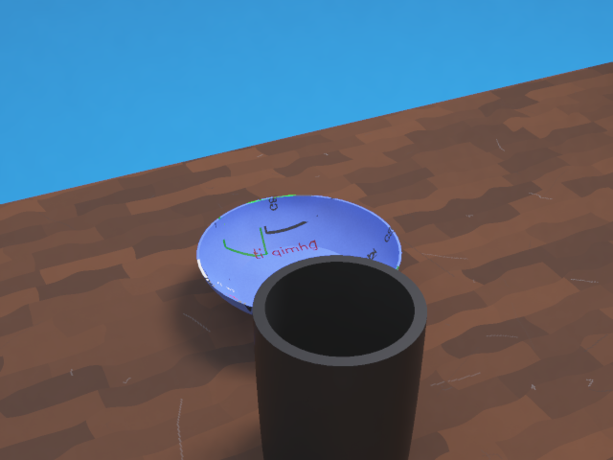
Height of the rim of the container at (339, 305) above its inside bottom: 6.4 centimetres
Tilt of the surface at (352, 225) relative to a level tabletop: 51 deg
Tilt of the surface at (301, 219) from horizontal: 48 deg
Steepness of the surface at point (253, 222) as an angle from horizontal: 51 deg
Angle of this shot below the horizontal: 34 deg
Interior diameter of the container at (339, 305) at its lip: 4.8 centimetres
